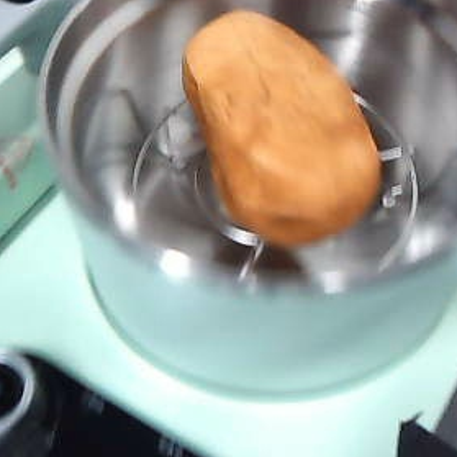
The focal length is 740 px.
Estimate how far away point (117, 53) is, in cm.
26.5
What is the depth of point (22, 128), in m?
0.300
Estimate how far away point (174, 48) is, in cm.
28.1
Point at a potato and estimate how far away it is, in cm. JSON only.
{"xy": [295, 166], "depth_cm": 23.1}
